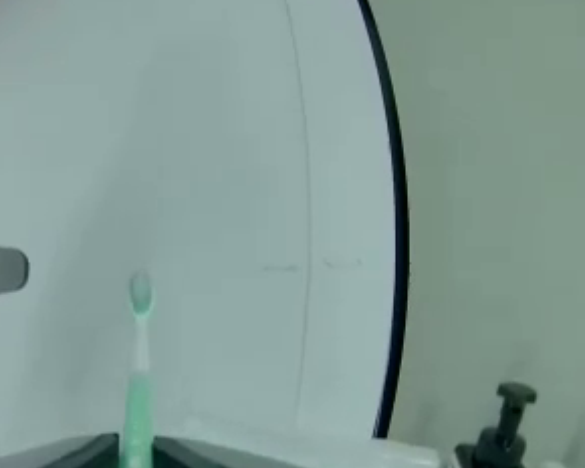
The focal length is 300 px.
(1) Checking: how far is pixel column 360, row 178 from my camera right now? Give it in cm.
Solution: Approximately 38.4 cm.
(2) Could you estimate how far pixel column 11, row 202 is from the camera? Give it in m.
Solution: Looks like 0.570 m.
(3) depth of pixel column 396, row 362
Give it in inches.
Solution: I'd estimate 14.8 in.
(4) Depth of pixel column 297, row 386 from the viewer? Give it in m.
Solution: 0.370 m, roughly.
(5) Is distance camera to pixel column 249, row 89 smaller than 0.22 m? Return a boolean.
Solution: false
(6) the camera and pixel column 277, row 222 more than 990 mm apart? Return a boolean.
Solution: false
